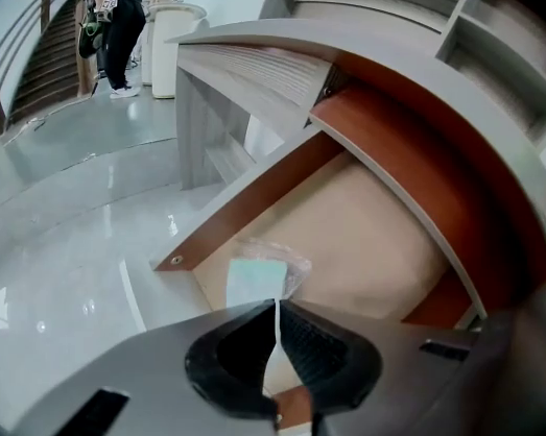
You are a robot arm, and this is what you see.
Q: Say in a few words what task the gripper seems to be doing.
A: Moving a small plastic-wrapped item at a drawer
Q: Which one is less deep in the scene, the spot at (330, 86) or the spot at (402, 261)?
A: the spot at (330, 86)
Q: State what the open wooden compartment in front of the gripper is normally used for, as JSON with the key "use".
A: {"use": "storing small items"}
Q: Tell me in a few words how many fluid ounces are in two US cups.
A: 16 fluid ounces
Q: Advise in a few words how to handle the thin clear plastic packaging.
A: Grip it gently to avoid tearing
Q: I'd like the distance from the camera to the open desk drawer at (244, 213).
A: ~148 mm
